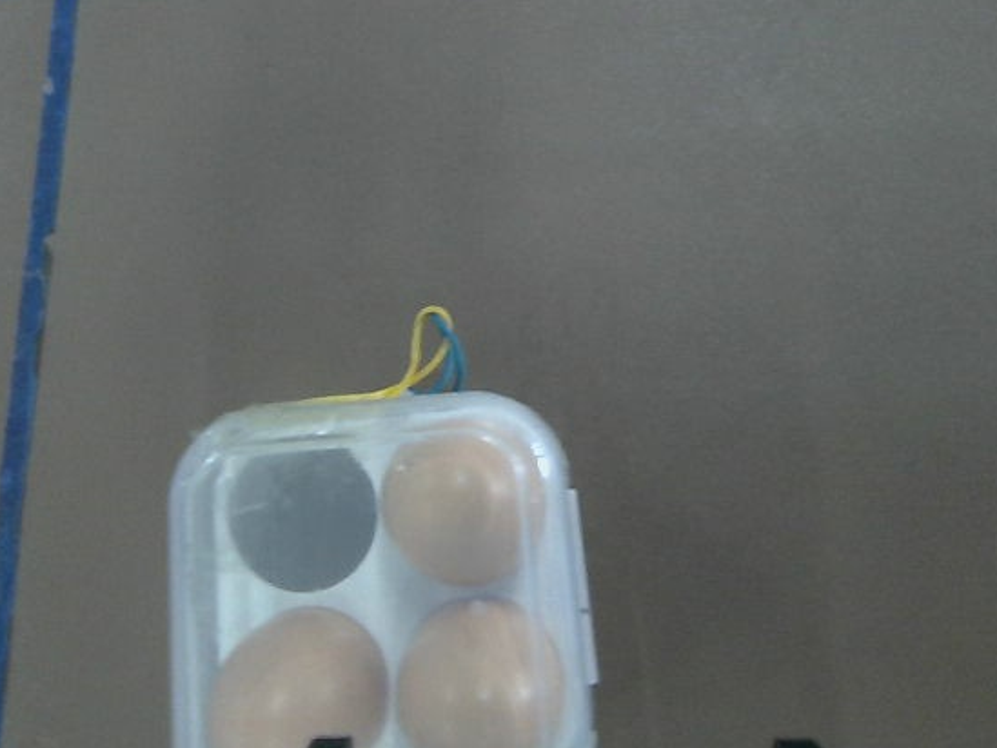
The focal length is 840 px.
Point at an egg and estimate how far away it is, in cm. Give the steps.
Pixel: (302, 681)
Edges: (218, 678), (387, 678)
Apparent size = 387 − 218 = 169 px
Physical size ≈ 4.3 cm
Distance from the camera = focal length × physical size / apparent size = 840 × 4.3 / 169 = 21.4 cm
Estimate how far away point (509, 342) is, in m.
0.269
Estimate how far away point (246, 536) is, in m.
0.232
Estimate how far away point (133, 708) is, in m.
0.264
